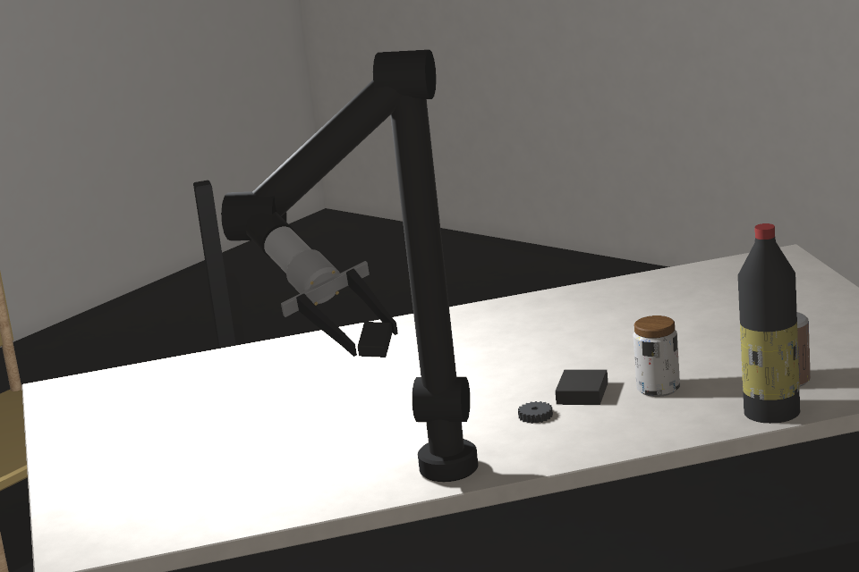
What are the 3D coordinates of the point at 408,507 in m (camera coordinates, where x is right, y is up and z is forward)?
(-0.031, -0.330, 2.678)

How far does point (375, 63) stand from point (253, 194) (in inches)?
10.02

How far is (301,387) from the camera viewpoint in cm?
314.0

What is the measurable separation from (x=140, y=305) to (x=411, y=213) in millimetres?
3905

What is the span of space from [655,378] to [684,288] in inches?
19.91

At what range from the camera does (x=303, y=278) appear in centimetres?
243.3

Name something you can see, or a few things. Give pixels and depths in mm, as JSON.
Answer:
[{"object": "gear", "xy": [535, 412], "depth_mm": 2907}, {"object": "box", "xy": [582, 387], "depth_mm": 2953}]

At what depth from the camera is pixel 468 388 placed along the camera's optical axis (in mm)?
2747

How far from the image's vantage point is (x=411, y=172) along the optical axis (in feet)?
8.453

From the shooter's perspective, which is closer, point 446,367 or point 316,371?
point 446,367

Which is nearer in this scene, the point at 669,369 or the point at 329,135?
the point at 329,135

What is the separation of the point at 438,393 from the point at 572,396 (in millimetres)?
333

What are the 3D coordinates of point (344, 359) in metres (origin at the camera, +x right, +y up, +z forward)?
(-0.152, -0.133, 3.240)

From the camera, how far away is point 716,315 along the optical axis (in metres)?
3.256

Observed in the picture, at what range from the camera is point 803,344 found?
290.5 cm

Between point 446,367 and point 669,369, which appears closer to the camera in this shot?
point 446,367

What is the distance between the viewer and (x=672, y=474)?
471.8cm

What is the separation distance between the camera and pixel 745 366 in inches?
110.55
